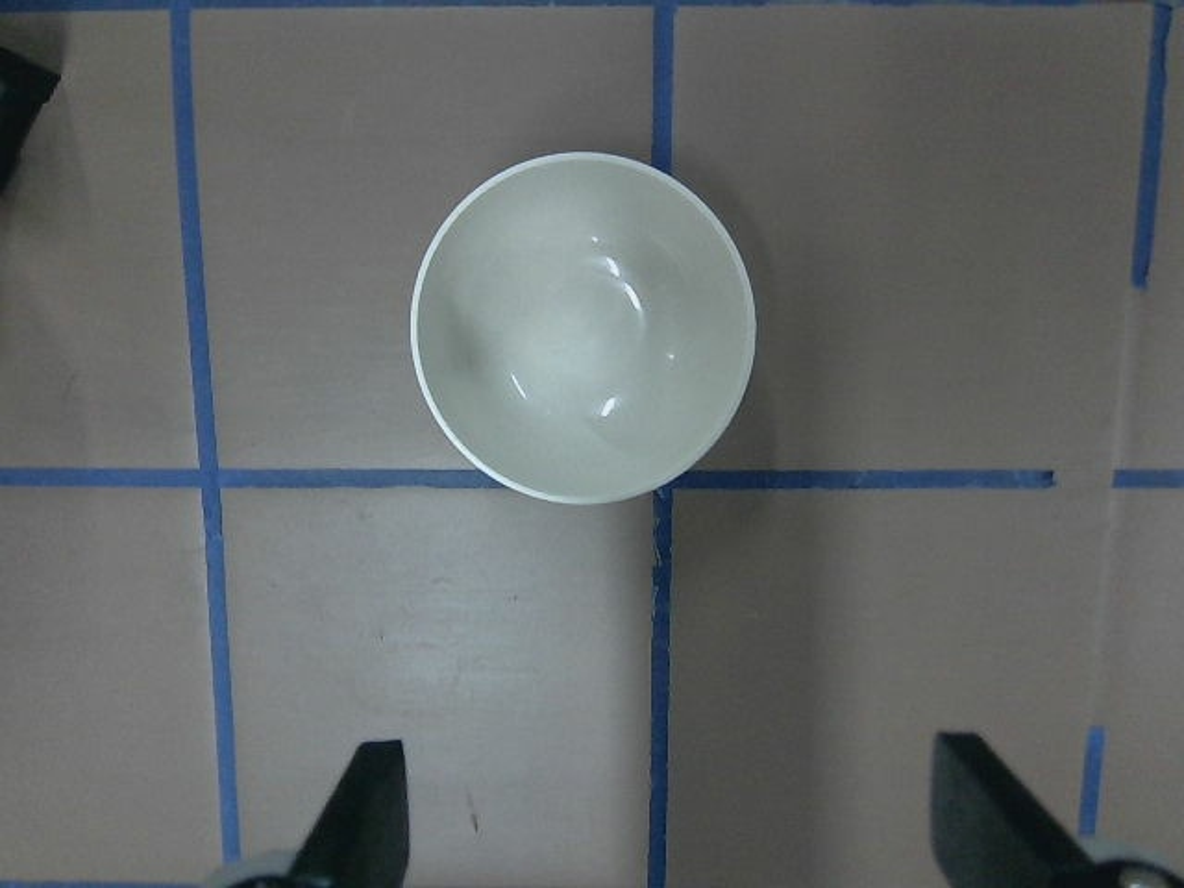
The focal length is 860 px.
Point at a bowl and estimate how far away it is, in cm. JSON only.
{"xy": [585, 319], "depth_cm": 44.3}
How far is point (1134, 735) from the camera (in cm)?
47.1
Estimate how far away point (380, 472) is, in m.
0.456
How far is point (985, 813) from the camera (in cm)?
12.4
